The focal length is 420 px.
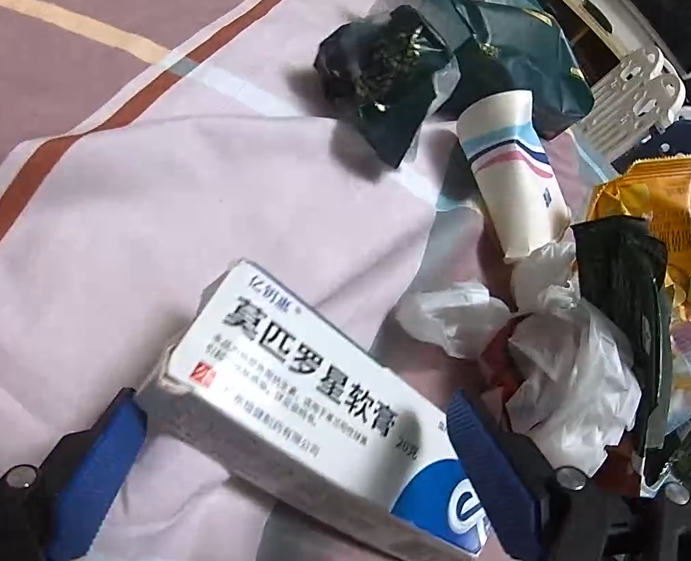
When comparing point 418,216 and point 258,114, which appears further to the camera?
point 418,216

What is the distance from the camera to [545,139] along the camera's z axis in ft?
0.98

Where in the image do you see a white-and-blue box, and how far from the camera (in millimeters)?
[312, 408], 106 millimeters

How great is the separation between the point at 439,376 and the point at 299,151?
0.11 m

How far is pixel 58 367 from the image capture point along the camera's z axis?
105 millimetres

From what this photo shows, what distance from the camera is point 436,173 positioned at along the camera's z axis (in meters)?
0.22

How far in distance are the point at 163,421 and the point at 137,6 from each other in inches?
8.29

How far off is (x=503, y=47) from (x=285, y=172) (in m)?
0.15

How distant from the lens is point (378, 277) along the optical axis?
0.16 metres

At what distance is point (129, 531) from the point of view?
8.6 cm

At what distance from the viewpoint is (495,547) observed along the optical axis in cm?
15.5

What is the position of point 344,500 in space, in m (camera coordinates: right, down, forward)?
(0.001, 0.062, 0.107)

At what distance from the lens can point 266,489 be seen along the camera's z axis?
0.11 m

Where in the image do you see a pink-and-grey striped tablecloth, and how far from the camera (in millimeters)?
(51, 223), 116 millimeters

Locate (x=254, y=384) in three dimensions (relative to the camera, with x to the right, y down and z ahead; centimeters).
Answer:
(-2.2, 2.5, 9.8)

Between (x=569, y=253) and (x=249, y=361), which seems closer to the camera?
(x=249, y=361)

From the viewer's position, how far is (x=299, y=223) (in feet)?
0.54

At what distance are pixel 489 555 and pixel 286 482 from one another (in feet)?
0.38

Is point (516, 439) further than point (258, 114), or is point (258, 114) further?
point (258, 114)
